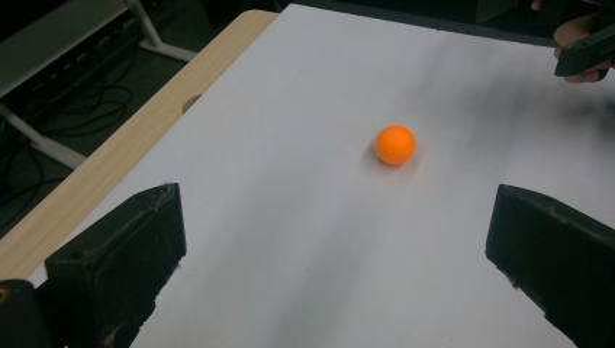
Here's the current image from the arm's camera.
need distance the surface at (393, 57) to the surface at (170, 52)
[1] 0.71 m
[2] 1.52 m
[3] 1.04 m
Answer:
2
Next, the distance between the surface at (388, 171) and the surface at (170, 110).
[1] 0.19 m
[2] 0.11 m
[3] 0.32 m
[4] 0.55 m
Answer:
3
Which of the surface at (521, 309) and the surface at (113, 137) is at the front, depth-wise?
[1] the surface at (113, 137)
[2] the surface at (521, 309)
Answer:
2
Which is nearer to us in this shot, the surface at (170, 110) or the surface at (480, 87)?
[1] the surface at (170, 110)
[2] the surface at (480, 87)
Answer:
2
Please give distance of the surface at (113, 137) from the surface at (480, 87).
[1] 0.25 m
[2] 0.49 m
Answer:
2
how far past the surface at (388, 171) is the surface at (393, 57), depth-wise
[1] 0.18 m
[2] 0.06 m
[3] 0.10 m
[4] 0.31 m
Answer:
3
